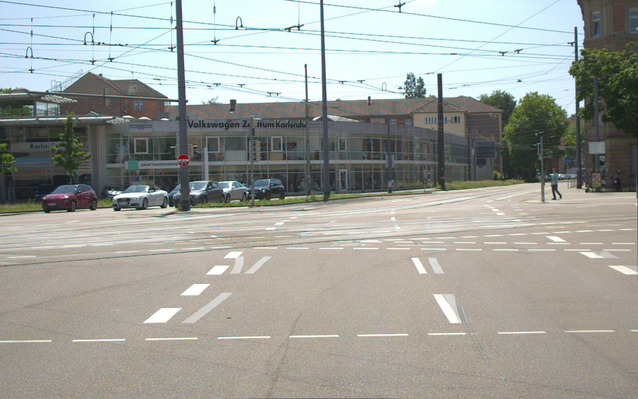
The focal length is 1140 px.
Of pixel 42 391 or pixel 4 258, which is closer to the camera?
pixel 42 391

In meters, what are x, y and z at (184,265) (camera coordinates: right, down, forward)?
(-2.27, 1.20, 19.58)

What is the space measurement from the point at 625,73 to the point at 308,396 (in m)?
73.8

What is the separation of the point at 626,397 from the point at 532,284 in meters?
8.53

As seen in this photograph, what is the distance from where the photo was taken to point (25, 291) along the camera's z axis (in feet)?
52.1

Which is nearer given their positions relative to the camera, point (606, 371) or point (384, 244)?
point (606, 371)

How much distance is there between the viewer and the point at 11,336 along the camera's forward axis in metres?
11.4

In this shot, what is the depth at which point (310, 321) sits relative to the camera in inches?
496

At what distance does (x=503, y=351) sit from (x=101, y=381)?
3.68 m

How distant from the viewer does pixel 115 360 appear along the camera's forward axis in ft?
32.3

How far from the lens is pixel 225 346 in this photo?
10657 millimetres

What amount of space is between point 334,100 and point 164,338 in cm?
6588

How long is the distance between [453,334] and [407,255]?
408 inches

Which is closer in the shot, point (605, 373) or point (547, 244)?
point (605, 373)

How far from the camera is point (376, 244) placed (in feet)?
80.2

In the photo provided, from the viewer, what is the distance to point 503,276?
699 inches

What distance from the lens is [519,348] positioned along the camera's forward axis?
34.5ft

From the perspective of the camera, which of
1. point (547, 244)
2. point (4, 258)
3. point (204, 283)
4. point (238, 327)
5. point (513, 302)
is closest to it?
point (238, 327)

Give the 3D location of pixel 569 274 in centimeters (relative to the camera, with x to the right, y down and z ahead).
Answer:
(405, 125, 1826)

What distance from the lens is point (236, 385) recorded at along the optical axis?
8.65 m

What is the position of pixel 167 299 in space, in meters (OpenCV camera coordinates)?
(-1.96, 1.35, 14.93)

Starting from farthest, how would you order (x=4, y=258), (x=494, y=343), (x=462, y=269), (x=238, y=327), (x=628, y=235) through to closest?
(x=628, y=235)
(x=4, y=258)
(x=462, y=269)
(x=238, y=327)
(x=494, y=343)

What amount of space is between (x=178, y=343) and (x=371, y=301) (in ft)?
14.0
